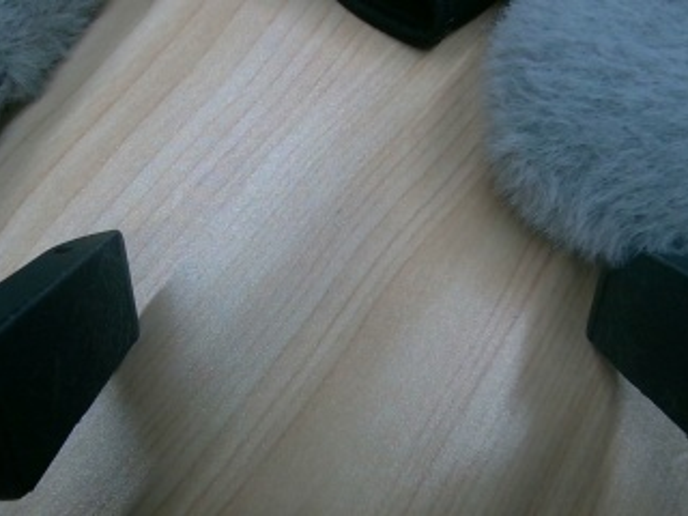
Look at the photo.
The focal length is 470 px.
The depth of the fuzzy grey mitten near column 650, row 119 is 79 mm.
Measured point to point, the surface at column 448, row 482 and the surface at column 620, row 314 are 43 mm apart.
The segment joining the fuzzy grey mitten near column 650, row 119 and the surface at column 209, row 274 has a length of 87 mm.
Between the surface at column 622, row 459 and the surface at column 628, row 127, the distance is 61 mm.
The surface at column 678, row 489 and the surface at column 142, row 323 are 108 mm apart.
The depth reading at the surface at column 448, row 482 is 87 mm.
